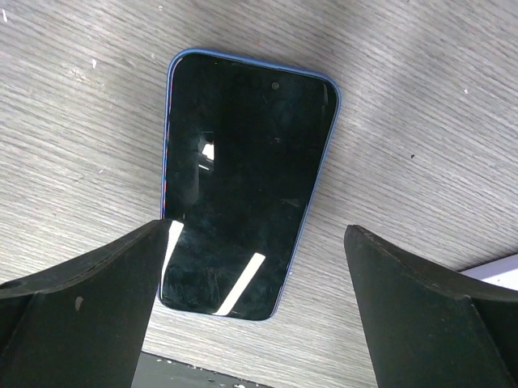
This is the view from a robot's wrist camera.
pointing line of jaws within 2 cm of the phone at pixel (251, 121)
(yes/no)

No

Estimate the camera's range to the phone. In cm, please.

Approx. 13.4 cm

